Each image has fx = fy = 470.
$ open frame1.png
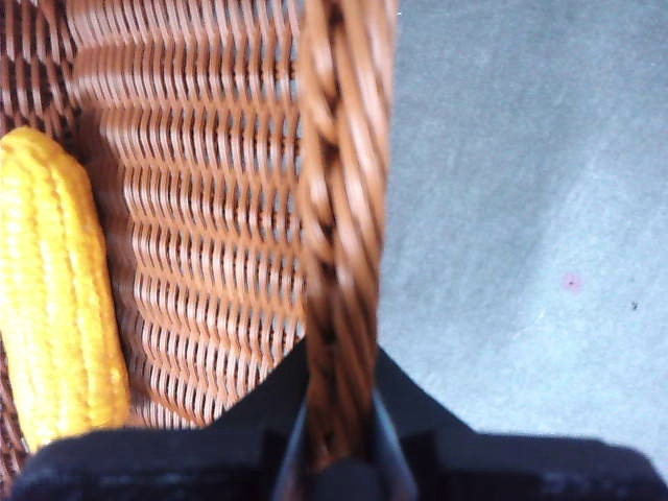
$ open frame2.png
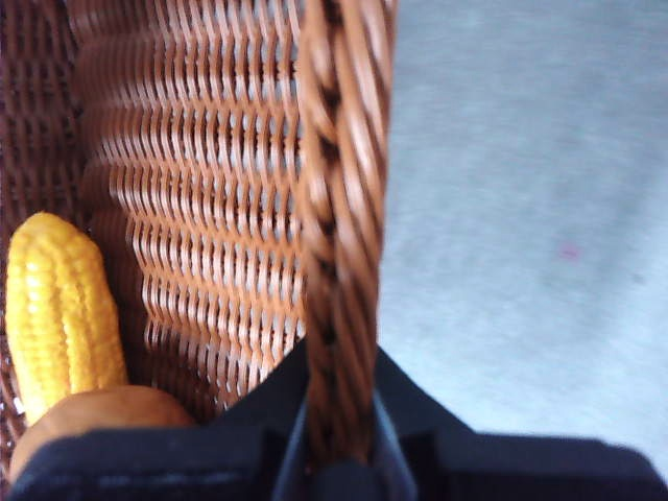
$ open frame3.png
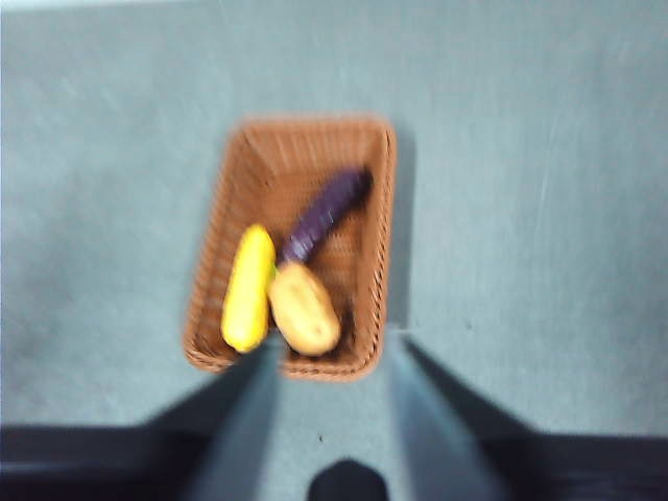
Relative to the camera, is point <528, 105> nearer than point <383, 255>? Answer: no
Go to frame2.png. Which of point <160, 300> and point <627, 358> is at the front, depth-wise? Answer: point <160, 300>
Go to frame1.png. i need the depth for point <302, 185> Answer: 3.5 in
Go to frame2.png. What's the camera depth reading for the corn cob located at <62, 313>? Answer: 7.5 in
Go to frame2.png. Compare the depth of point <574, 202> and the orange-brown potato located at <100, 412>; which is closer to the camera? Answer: the orange-brown potato located at <100, 412>
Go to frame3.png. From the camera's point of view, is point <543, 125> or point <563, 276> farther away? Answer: point <543, 125>
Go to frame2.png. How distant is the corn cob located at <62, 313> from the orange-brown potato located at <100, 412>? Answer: 1.8 in
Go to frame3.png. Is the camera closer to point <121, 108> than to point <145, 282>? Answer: no
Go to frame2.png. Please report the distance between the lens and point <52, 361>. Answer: 7.5 in
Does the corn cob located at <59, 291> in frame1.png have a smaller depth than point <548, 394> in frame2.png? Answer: yes
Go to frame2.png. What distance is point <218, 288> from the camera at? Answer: 7.2 in
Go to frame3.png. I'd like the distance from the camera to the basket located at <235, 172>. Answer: 20.7 in
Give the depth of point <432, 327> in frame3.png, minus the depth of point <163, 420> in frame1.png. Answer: 11.4 in
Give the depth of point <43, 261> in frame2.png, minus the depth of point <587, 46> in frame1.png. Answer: -3.1 in
